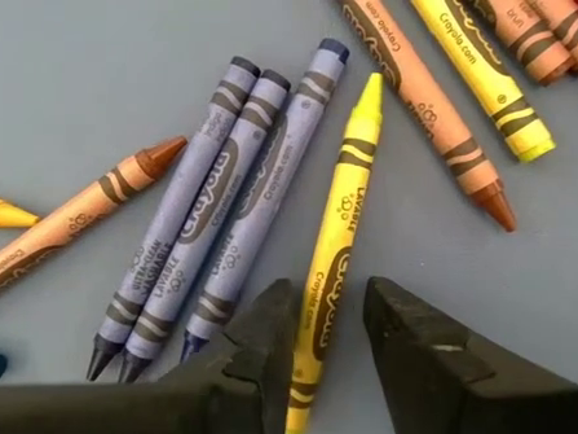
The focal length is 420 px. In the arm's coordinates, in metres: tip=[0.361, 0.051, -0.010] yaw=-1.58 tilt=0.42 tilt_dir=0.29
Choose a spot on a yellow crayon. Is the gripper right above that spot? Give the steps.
Yellow crayon: at (334, 246)
Going straight down, the gripper lands at: (331, 306)
Error right in the image ≈ 0.001 m
Error up in the image ≈ 0.015 m
Image right, in the arm's axes = (cos(yaw), sin(yaw)) = (cos(-1.58), sin(-1.58)) = (-0.009, -1.000)
Image up, in the arm's axes = (-sin(yaw), cos(yaw)) = (1.000, -0.009)
Move = error right · image right + error up · image up = 0.001 · (-0.009, -1.000) + 0.015 · (1.000, -0.009) = (0.015, -0.001) m
New position = tip + move = (0.361, 0.051) + (0.015, -0.001) = (0.376, 0.050) m
Distance to move = √(0.015² + (-0.001)²) = 0.015 m
Lined up (within 0.02 m)? 0.015 < 0.02, so yes
